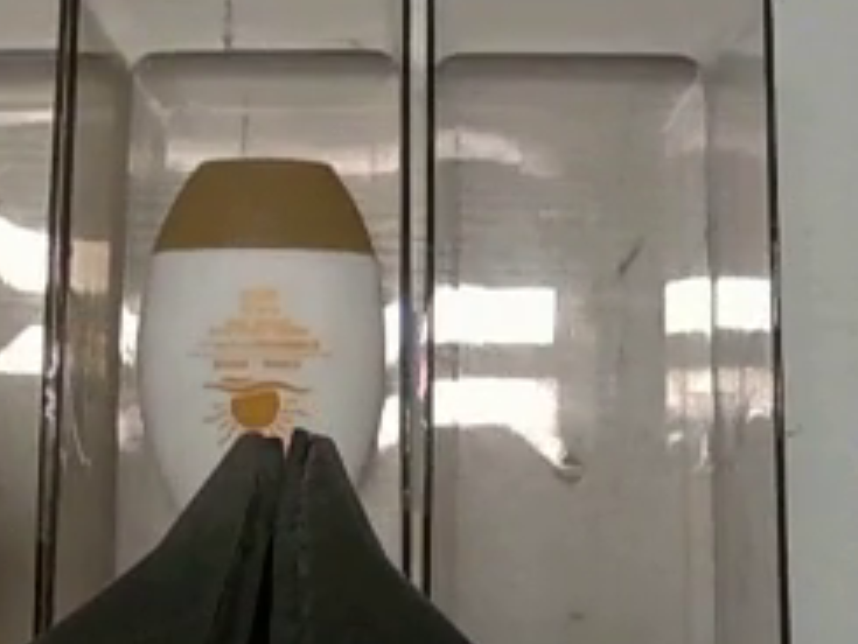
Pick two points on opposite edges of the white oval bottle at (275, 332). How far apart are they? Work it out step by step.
Real size ≈ 6.2 cm
Opposite edges: (138, 332), (383, 332)
Apparent size = 383 - 138 = 245 px
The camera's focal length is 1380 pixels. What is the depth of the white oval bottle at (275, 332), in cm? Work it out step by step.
Distance = focal length · real size / apparent size = 1380 · 6.2 / 245 = 34.9 cm
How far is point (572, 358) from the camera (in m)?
0.357
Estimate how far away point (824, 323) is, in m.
0.357
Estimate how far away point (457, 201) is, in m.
0.365
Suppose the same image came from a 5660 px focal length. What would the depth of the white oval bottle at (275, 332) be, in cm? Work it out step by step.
Distance = focal length · real size / apparent size = 5660 · 6.2 / 245 = 143.2 cm
